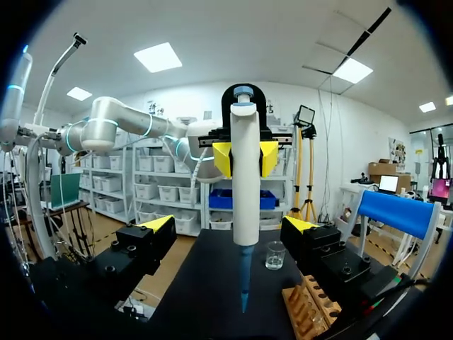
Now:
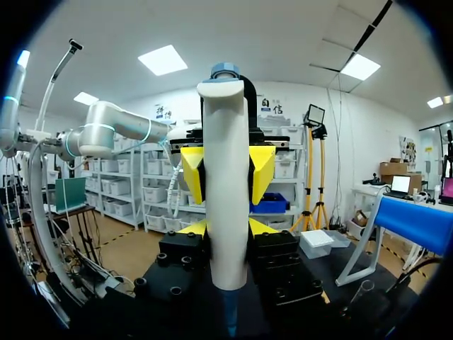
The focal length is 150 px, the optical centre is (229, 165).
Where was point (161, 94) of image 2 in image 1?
[154, 91]
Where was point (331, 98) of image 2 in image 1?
[322, 99]
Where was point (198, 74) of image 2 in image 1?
[192, 72]
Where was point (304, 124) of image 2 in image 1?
[294, 124]
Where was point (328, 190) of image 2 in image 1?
[316, 188]
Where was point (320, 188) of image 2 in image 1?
[308, 186]
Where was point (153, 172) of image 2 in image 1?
[144, 168]
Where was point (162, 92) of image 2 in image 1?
[155, 89]
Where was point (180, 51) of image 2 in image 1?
[177, 49]
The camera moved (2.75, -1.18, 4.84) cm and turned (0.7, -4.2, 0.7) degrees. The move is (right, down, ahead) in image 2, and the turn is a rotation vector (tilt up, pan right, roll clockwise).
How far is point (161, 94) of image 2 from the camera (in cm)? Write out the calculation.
In image 1: (154, 91)
Lens distortion: too large to triangulate
Depth by eye ≈ 260.2 cm
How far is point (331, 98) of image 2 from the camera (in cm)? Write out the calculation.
In image 1: (322, 99)
Lens distortion: too large to triangulate
Depth by eye ≈ 213.0 cm
